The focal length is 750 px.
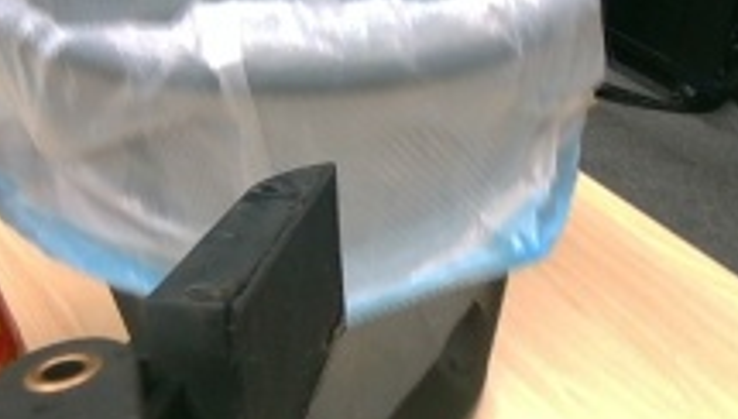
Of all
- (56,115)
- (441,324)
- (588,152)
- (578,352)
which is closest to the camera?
(56,115)

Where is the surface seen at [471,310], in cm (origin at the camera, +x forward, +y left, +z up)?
(35.8, -5.0, -4.8)

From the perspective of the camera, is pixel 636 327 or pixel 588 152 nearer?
pixel 636 327

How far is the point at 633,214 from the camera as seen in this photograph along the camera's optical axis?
0.562 metres

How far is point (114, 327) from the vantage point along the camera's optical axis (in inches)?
19.39

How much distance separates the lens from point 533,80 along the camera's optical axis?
240 mm

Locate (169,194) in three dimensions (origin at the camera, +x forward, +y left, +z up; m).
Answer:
(0.246, 0.060, 0.005)

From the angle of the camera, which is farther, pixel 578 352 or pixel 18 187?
pixel 578 352

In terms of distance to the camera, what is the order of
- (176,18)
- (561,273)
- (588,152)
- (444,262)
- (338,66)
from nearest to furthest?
1. (338,66)
2. (444,262)
3. (176,18)
4. (561,273)
5. (588,152)

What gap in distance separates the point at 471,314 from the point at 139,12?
0.215 m

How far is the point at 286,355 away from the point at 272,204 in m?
0.018

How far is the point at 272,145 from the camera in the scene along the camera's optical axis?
226mm

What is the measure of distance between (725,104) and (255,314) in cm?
199.9

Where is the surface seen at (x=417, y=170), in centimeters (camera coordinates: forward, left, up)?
(24.4, -1.6, 1.3)

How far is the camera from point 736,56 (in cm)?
173.9

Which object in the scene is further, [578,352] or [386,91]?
[578,352]

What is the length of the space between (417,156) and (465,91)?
2.7 cm

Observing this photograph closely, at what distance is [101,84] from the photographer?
22.5cm

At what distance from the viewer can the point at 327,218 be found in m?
0.097

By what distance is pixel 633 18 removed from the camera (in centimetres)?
175.3

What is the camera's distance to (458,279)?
26.6cm

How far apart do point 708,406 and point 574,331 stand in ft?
0.308

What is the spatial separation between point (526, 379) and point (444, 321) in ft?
0.440
